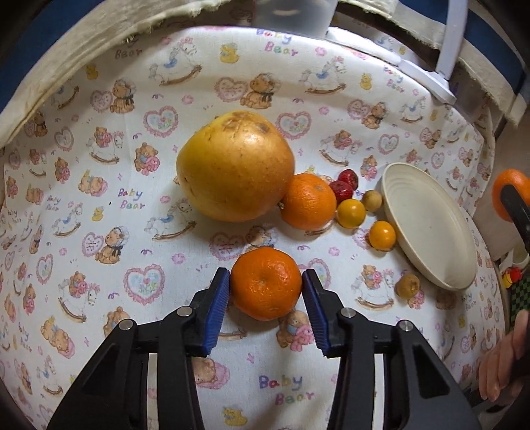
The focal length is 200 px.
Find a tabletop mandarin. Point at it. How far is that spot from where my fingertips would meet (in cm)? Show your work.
Where the fingertips would meet: pixel (263, 273), depth ≈ 13.1 cm
Tabletop mandarin: pixel (266, 283), depth ≈ 10.7 cm
Ahead = object depth - fingertip depth = 10.7 - 13.1 = -2.4 cm
Right of the fingertips ≈ 0.2 cm
Down from the fingertips ≈ -0.1 cm
Total distance = √(ahead² + right² + down²) = √((-2.4)² + 0.2² + (-0.1)²) = 2.4 cm
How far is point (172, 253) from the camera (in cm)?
15.0
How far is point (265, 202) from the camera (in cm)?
13.6
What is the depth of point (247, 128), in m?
0.117
